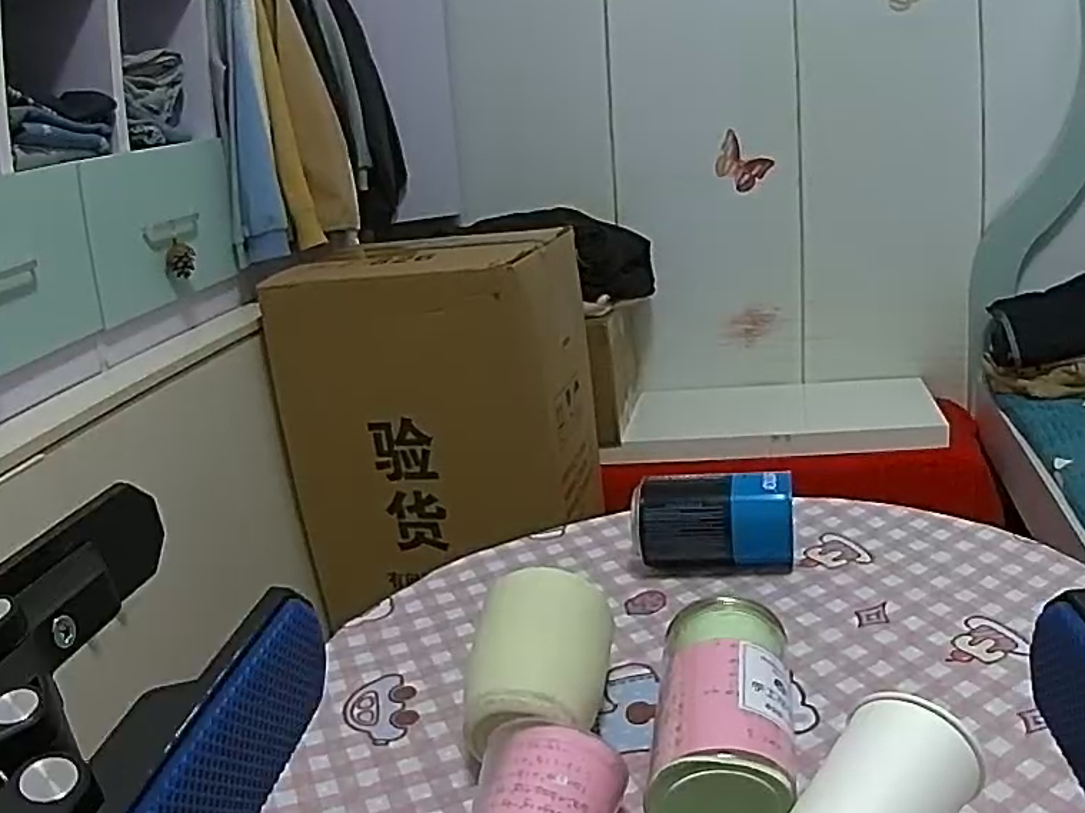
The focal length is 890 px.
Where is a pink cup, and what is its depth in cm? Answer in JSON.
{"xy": [545, 809], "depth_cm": 33.3}
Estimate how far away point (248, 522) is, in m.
1.217
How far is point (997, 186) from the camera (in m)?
1.800
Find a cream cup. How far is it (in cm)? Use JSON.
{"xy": [538, 662], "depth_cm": 42.1}
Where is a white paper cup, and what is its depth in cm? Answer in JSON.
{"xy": [874, 805], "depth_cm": 31.7}
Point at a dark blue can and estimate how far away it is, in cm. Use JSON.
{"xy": [716, 523], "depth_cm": 59.8}
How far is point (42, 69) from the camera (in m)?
1.055
